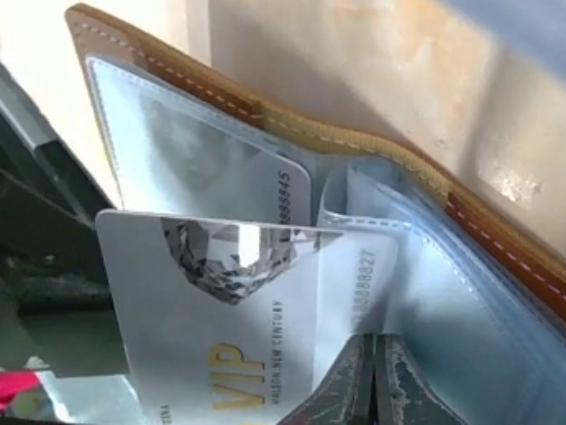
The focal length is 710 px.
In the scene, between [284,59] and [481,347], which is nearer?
[481,347]

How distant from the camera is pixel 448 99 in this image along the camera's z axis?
0.116m

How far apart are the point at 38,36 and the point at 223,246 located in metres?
0.208

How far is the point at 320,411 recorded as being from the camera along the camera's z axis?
0.326 ft

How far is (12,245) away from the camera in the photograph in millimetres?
135

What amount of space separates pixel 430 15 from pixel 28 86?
28.6 cm

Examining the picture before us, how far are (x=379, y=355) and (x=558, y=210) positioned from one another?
0.042 metres

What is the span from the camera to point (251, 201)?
0.512 ft

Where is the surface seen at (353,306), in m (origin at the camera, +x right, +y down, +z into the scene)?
(0.014, 0.019, 0.140)

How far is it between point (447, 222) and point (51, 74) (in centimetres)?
24.1

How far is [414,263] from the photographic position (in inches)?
4.99

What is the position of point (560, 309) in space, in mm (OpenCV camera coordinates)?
(44, 15, 107)

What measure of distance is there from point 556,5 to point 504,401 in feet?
0.213

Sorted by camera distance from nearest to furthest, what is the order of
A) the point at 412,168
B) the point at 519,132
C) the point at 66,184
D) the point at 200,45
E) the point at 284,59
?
the point at 519,132 → the point at 412,168 → the point at 284,59 → the point at 200,45 → the point at 66,184

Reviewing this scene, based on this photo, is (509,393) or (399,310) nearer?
(509,393)

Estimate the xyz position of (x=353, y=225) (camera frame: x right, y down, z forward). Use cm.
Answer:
(1.4, 0.3, 13.5)

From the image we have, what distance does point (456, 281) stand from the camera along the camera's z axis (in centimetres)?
11.9

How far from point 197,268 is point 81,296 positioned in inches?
1.00

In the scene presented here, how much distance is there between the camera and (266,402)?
16.1 cm

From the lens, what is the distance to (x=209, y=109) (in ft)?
0.480

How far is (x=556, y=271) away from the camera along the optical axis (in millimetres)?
107

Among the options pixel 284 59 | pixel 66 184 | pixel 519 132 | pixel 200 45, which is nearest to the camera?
pixel 519 132

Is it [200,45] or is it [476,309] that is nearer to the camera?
[476,309]
